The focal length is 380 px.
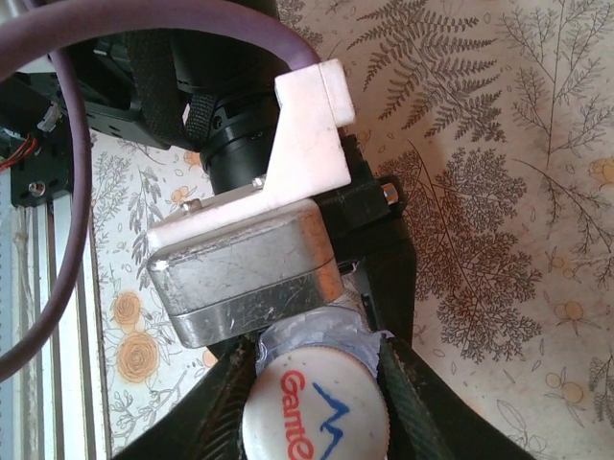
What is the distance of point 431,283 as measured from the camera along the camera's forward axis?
0.251 metres

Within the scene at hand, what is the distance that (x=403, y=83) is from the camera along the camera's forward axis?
289mm

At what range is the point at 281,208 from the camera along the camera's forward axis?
0.285 ft

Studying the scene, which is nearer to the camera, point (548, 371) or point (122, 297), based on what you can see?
point (548, 371)

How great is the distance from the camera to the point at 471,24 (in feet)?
0.932

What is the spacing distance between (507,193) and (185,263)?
236 mm

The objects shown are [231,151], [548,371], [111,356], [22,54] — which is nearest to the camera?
[22,54]

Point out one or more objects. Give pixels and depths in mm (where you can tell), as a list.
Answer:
- lettered cap [317,426]: 79 mm
- white bracket [307,134]: 87 mm
- scuffed metal block [245,278]: 83 mm
- purple cable [82,192]

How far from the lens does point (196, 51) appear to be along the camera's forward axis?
135 mm

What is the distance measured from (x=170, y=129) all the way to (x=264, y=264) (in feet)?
0.271

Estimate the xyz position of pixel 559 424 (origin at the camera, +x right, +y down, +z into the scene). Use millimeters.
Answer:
(146, 111, 215)

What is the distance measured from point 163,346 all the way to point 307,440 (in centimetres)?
24.9

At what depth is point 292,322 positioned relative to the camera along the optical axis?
9.6 cm

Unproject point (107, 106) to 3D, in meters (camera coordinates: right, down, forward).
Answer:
(-0.098, -0.062, 0.181)

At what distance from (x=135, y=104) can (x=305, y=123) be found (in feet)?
0.432

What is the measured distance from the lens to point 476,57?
0.909ft

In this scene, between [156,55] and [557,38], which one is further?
[557,38]

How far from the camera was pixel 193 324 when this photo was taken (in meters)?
0.085
